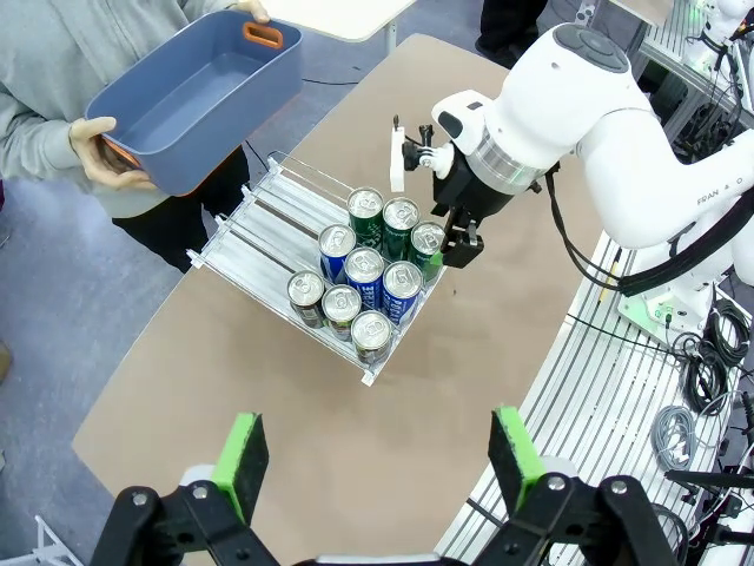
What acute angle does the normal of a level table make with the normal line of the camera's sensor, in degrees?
approx. 21 degrees
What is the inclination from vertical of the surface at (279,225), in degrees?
approx. 87 degrees
